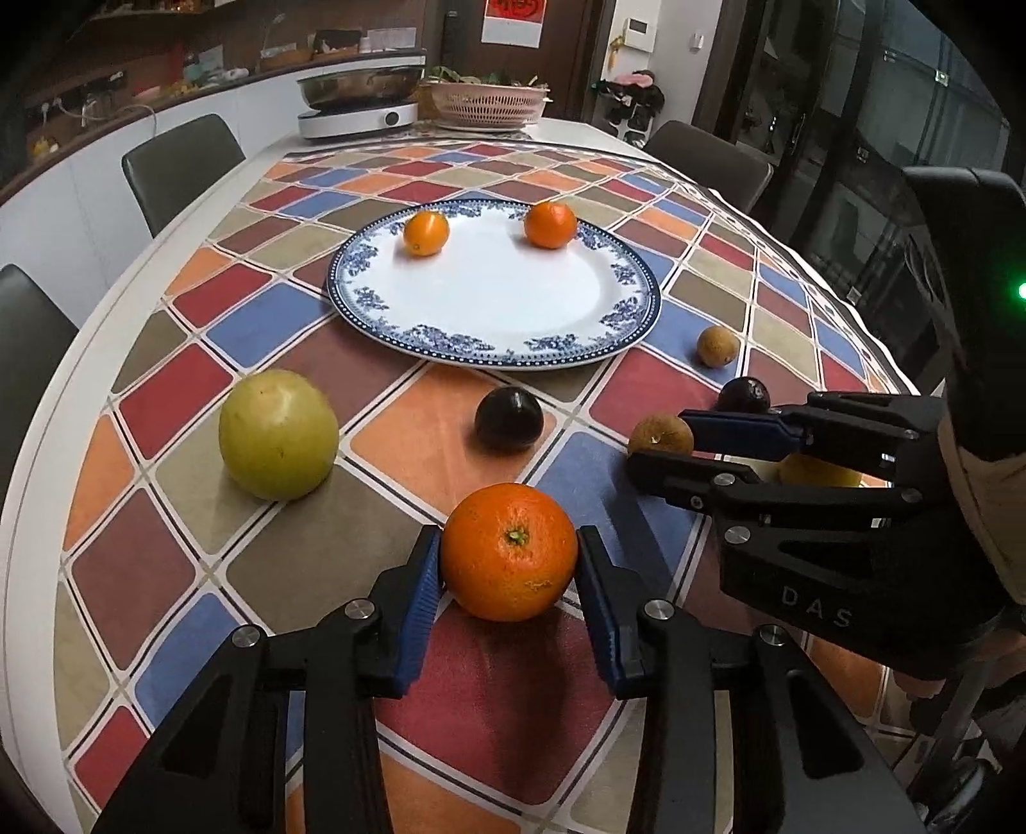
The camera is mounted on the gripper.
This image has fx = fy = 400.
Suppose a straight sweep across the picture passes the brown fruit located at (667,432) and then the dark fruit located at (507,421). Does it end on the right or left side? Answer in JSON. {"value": "left"}
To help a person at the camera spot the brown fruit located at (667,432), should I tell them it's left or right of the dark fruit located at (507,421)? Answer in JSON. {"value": "right"}
